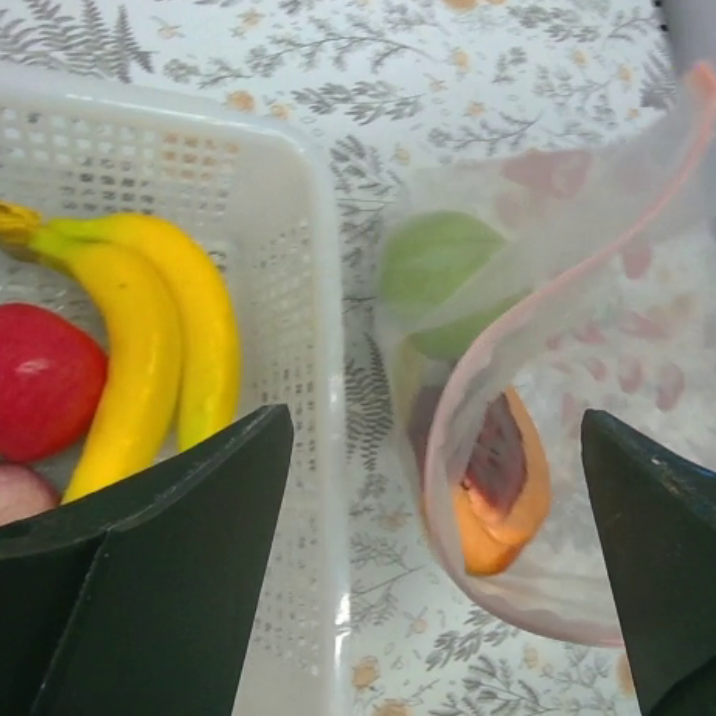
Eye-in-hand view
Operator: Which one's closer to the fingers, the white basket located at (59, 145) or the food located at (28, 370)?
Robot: the food
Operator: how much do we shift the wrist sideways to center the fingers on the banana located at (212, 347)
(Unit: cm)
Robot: left 12.6cm
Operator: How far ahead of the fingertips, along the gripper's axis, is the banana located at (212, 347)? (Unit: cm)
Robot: approx. 13.4cm
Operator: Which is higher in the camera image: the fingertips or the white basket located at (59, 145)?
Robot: the white basket located at (59, 145)
